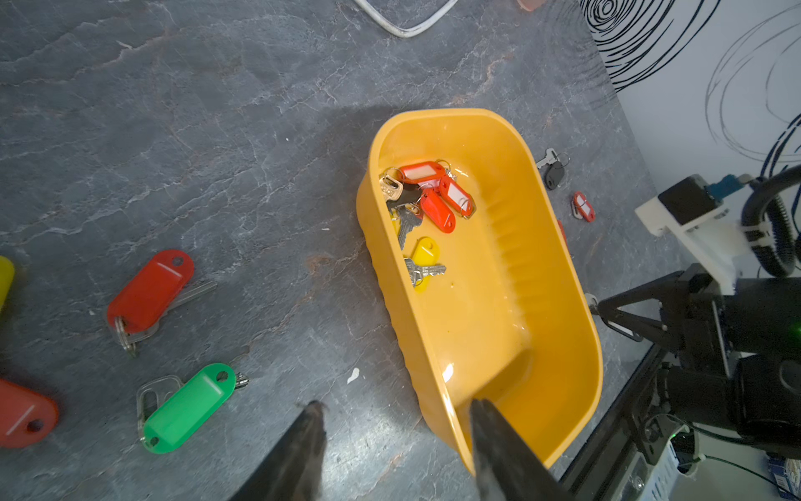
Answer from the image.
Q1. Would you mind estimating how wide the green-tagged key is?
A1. 2.2 centimetres

